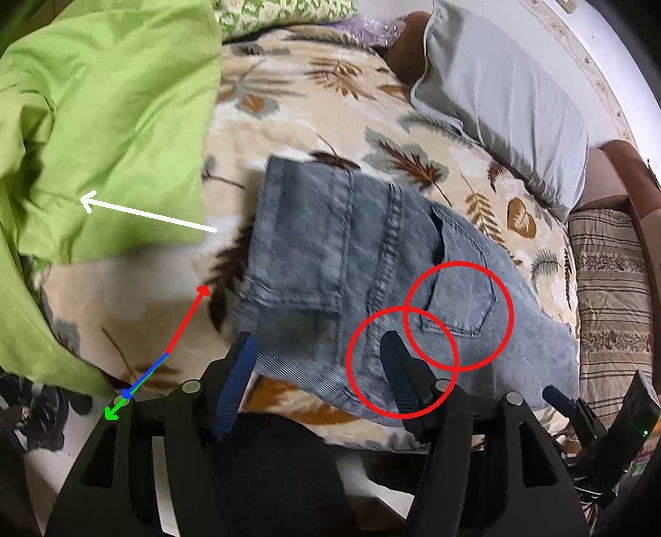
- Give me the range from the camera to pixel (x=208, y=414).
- 2.5 inches
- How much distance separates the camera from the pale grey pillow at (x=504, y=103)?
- 14.1 inches
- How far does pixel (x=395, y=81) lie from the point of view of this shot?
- 17.8 inches
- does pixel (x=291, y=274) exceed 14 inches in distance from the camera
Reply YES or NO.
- NO
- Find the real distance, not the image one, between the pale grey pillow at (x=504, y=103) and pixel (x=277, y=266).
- 23.8 inches
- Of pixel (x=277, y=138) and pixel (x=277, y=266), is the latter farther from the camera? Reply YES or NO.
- NO
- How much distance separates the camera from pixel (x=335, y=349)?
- 5.9 inches
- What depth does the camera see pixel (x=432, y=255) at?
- 7.5 inches
